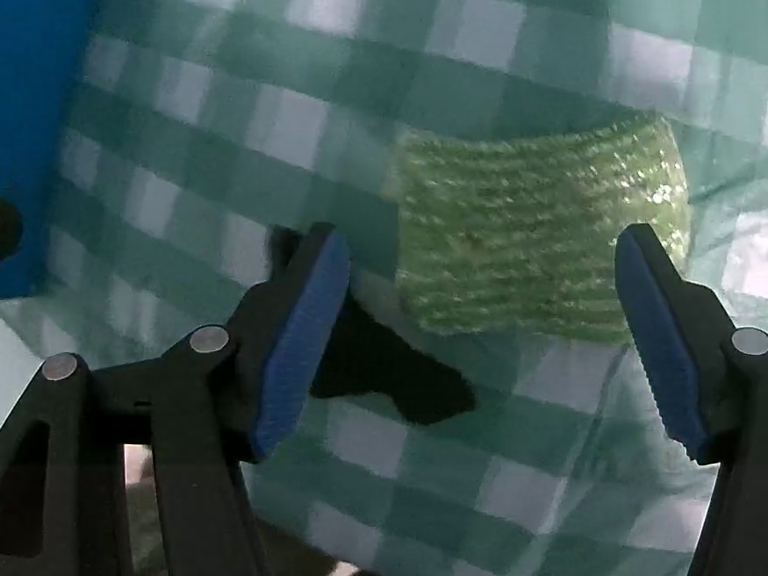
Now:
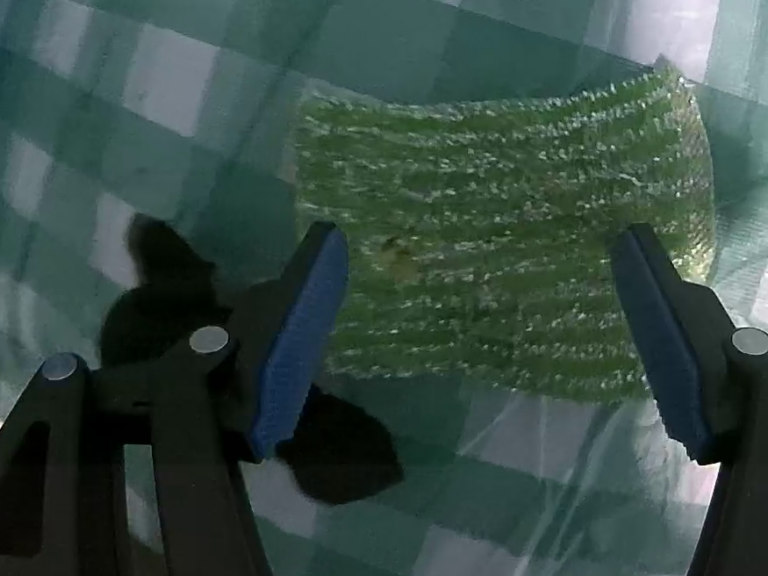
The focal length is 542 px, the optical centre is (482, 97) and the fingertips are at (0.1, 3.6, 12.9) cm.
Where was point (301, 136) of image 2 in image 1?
[401, 165]
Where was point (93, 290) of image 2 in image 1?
[218, 291]
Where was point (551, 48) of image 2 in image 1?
[572, 100]
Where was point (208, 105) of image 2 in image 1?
[322, 144]
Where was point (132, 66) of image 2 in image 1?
[252, 115]
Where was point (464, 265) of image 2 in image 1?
[519, 248]
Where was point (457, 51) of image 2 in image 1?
[508, 103]
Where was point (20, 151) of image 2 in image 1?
[145, 183]
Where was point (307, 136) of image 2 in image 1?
[406, 165]
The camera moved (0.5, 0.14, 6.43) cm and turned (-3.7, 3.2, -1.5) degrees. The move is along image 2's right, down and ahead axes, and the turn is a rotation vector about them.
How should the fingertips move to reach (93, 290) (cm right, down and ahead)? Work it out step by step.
In image 1: (218, 291)
Lens distortion: too large to triangulate
Estimated depth ≈ 14.7 cm
Right of the camera ≈ -13.8 cm
Down from the camera ≈ 6.8 cm
Offset = (right, down, depth) - fingertips = (-13.8, 6.8, 14.7) - (0.1, 3.6, 12.9) = (-13.9, 3.2, 1.8) cm
Between the fingers? no
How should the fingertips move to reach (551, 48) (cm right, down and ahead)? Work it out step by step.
In image 1: (572, 100)
Lens distortion: small
Corrected for the turn = (572, 100) rotated by (3.7, -3.2, 1.5) degrees = (542, 67)
Parallax in y = 67 - 48 = 19 px
Pixels from centre = 67 - 97 = -30 px
Depth = (focal length · move down - pixels from centre · move ahead) / parallax = (542 · 0.14 - (-30) · 6.43) / 19 = (75.88 - (-192.9)) / 19 = 268.78 / 19 = 14.1 cm
Right of the camera = (x - centre x) · depth / focal length = (551 - 482) · 14.1 / 542 = 1.8 cm
Down from the camera = (y - centre y) · depth / focal length = (48 - 97) · 14.1 / 542 = -1.3 cm
Offset = (right, down, depth) - fingertips = (1.8, -1.3, 14.1) - (0.1, 3.6, 12.9) = (1.7, -4.9, 1.2) cm
Between the fingers? no
